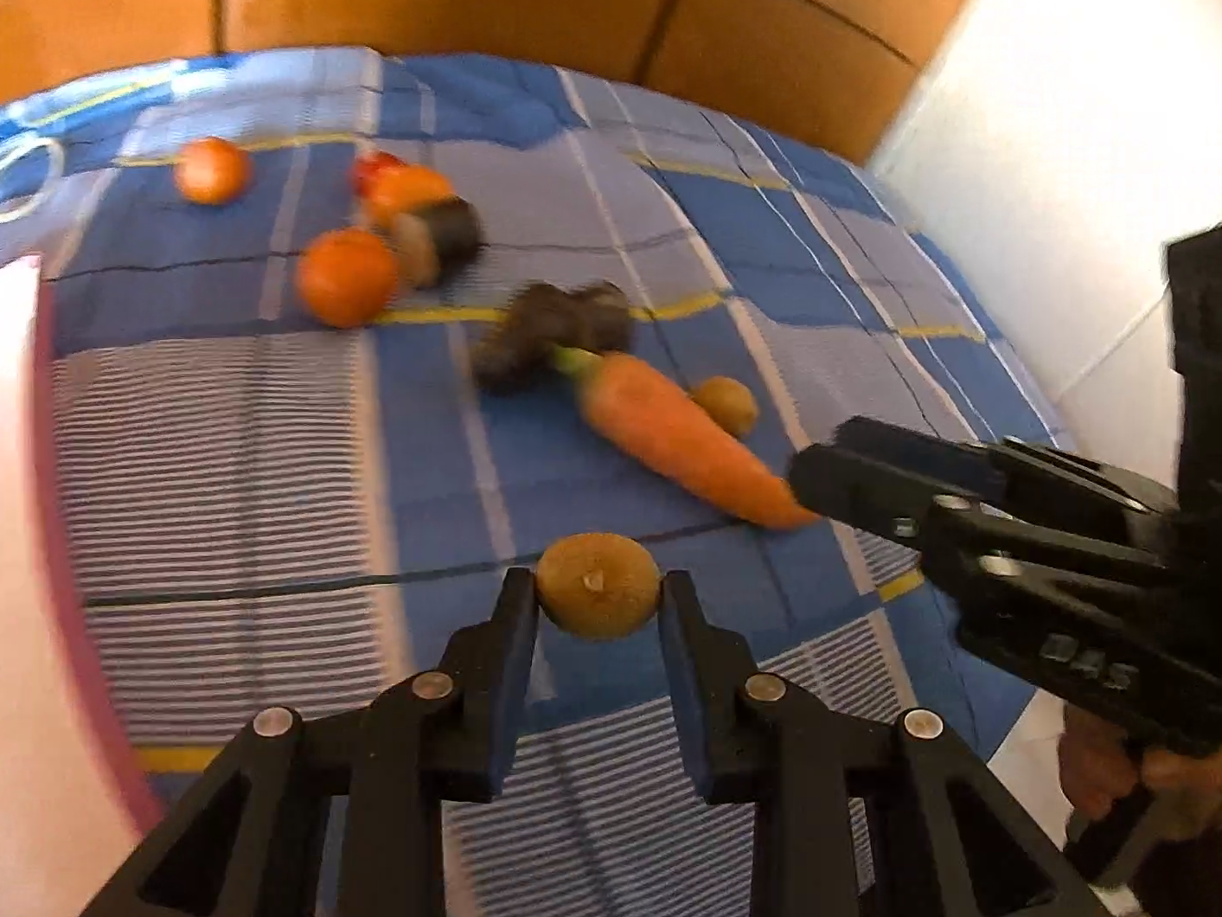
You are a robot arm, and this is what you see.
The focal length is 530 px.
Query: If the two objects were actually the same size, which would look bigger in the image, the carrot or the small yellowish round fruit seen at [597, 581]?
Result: the small yellowish round fruit
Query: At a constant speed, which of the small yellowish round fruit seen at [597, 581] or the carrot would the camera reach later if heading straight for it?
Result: the carrot
